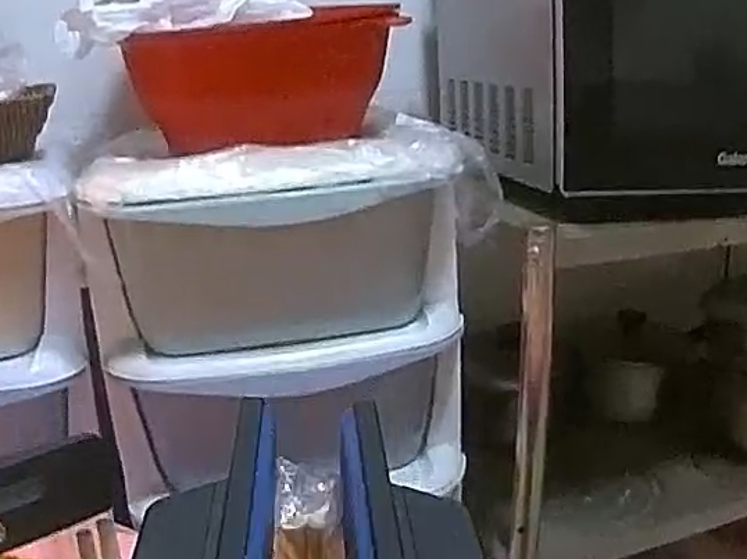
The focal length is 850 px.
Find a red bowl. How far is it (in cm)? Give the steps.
Location: (257, 75)
Opposite edges: (138, 102), (383, 65)
Size in the image = sqrt((383 - 138)**2 + (102 - 65)**2) = 248 px
Actual size ~ 23.5 cm
Distance from the camera = focal length * actual size / size in the image = 850 * 23.5 / 248 = 80.5 cm
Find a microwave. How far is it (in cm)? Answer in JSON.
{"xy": [674, 54], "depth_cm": 74.8}
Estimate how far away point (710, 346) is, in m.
1.012
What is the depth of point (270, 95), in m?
0.758
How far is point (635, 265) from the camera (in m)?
1.219
